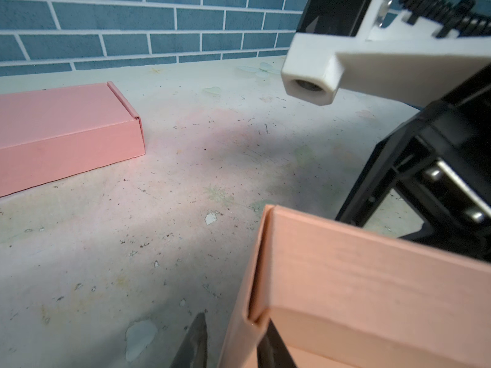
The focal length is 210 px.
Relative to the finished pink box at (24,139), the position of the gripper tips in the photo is lower.
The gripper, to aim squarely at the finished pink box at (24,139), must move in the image up.
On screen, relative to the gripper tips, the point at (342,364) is lower.
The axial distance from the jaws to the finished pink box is 5 in.
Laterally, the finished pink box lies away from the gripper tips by 7 in left.
